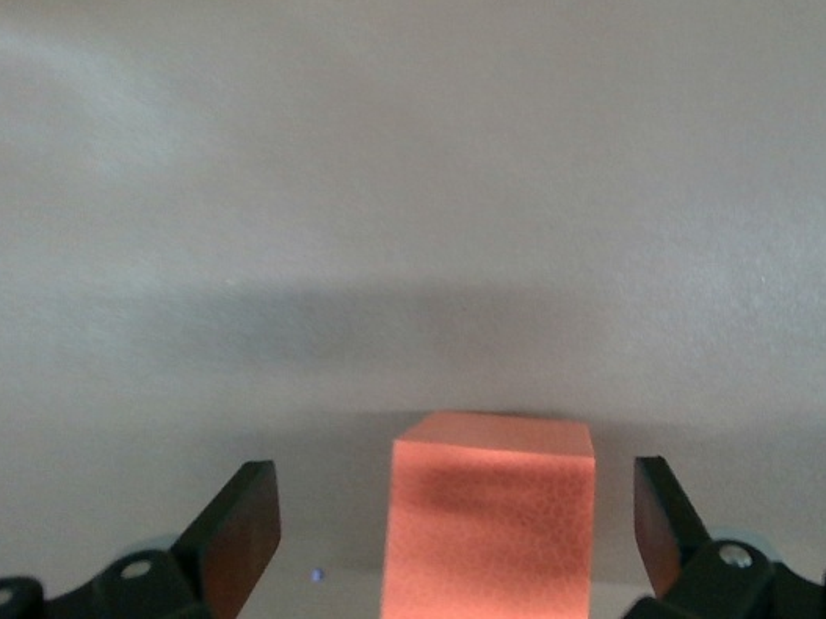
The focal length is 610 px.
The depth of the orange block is 173 mm.
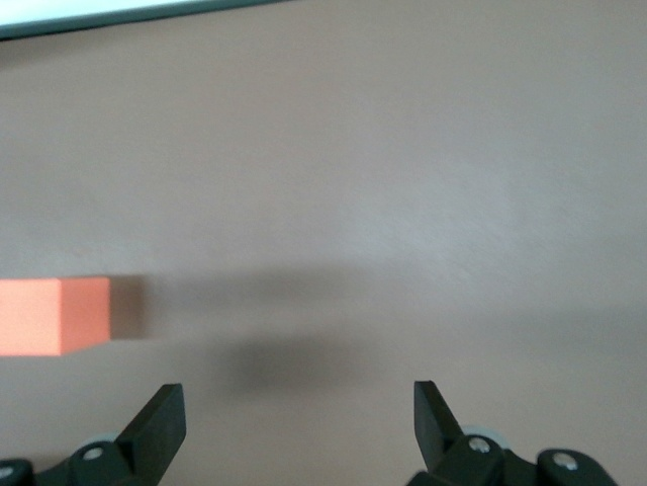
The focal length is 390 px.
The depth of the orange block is 305 mm.
